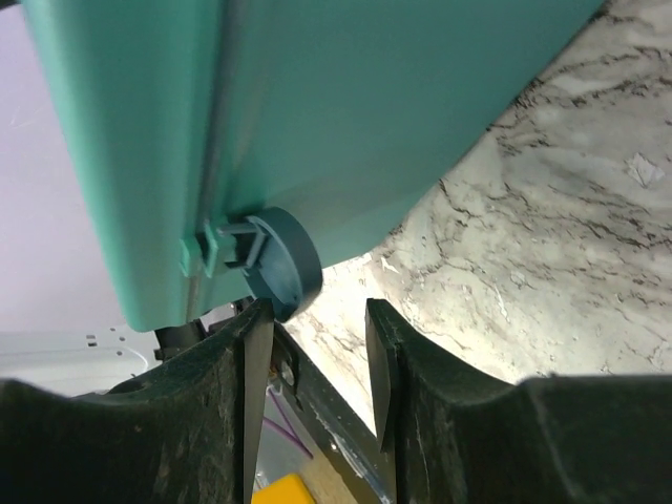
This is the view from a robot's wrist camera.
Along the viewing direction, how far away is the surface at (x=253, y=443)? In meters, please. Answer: Around 0.108 m
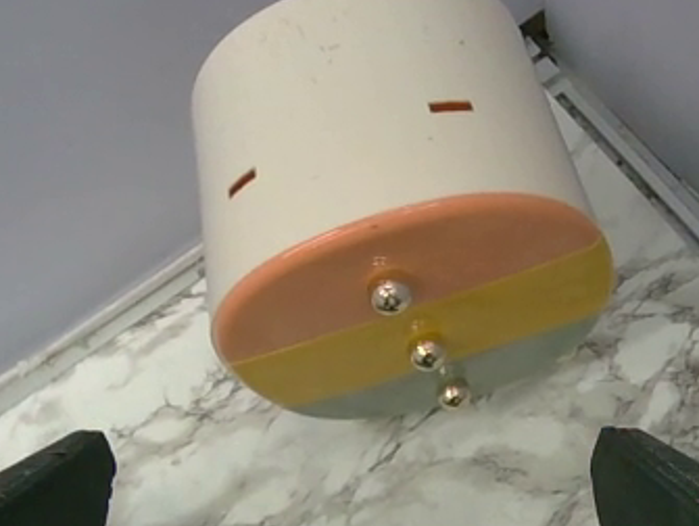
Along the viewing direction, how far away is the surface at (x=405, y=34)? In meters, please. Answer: Around 0.446 m
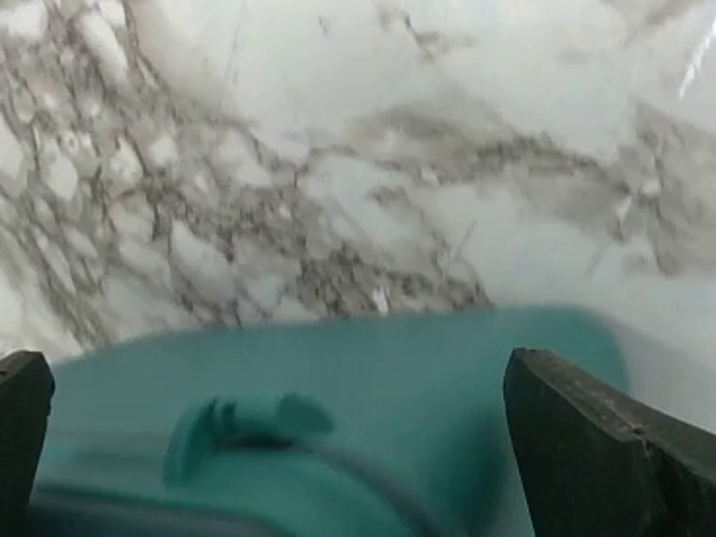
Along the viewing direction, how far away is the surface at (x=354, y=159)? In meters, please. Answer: Around 0.261 m
